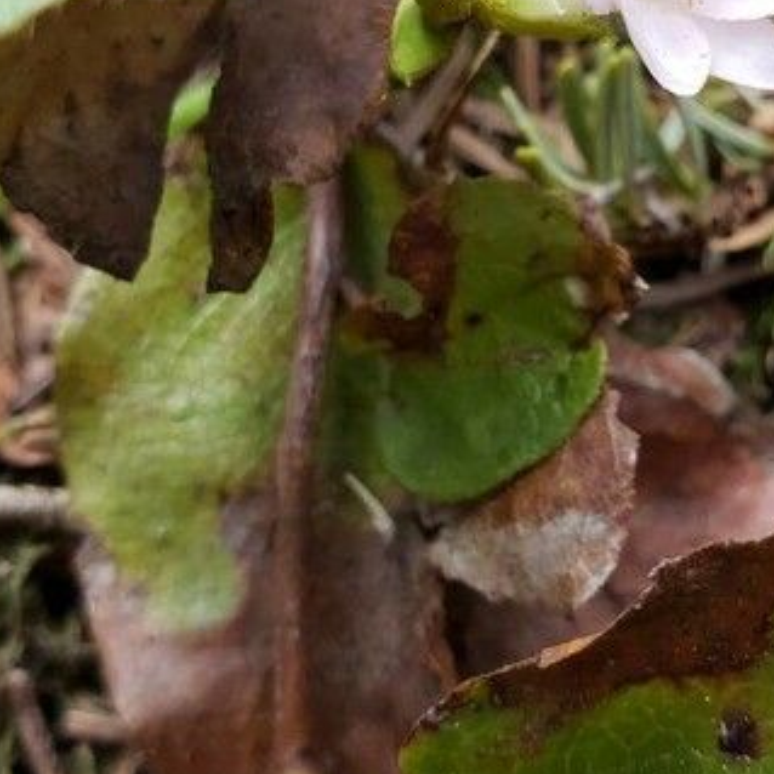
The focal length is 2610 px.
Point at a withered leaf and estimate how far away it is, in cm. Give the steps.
Location: (673, 493)
Opposite edges: (469, 668), (760, 416)
Span in the image = sqrt((760 - 469)**2 + (668 - 416)**2) = 385 px
Actual span ~ 2.2 cm
Distance = focal length * actual span / span in the image = 2610 * 2.2 / 385 = 14.9 cm
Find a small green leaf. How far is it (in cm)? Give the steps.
Location: (178, 406)
Opposite edges: (154, 615), (202, 183)
Span in the image = sqrt((202 - 154)**2 + (615 - 183)**2) = 435 px
Actual span ~ 2.4 cm
Distance = focal length * actual span / span in the image = 2610 * 2.4 / 435 = 14.4 cm
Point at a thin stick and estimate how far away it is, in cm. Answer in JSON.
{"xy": [294, 539], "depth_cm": 14.3}
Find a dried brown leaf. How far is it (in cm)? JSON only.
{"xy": [292, 86], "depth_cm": 13.2}
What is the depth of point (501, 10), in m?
0.132
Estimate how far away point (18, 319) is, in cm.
15.4
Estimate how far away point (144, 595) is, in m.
0.143
